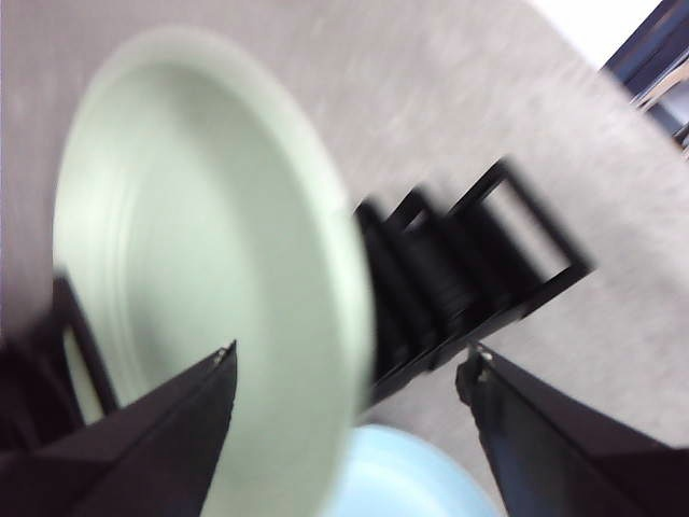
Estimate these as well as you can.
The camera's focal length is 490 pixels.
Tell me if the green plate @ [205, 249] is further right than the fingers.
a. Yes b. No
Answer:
b
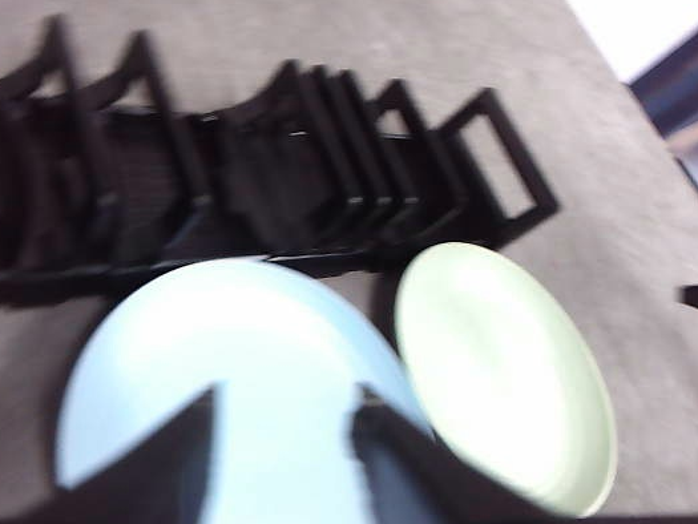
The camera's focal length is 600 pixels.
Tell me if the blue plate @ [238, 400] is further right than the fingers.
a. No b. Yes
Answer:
a
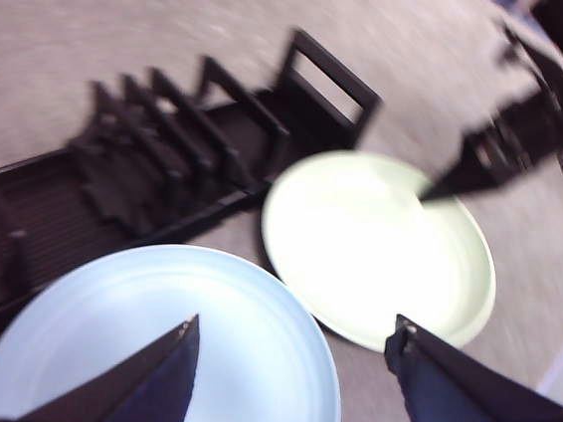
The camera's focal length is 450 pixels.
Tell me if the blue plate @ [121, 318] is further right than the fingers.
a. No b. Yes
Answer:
a
